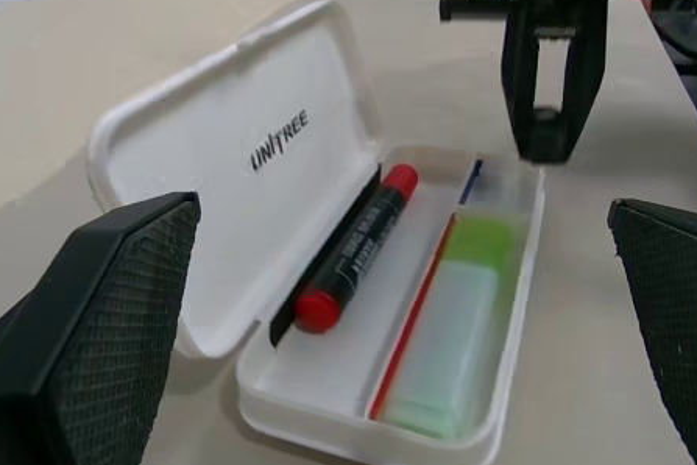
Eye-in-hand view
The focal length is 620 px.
For the red marker, the width is 1.6 cm.
The picture puts the red marker at a depth of 26.5 cm.
